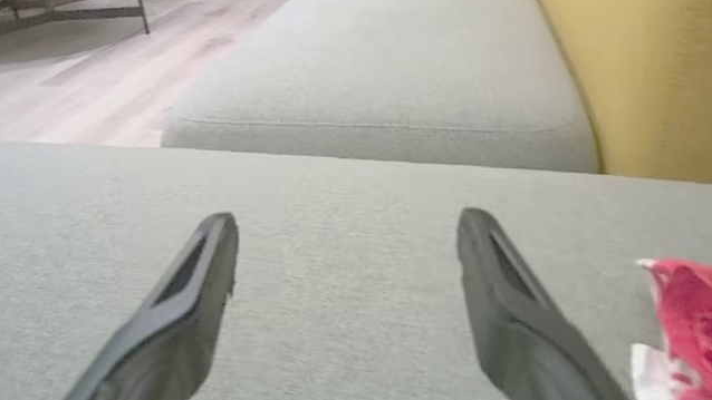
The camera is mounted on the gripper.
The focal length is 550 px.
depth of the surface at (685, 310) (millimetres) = 263
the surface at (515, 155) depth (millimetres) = 635
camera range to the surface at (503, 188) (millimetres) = 444
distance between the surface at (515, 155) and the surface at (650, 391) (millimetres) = 405
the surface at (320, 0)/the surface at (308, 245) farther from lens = surface at (320, 0)
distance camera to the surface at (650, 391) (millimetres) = 257
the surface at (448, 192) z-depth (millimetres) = 437
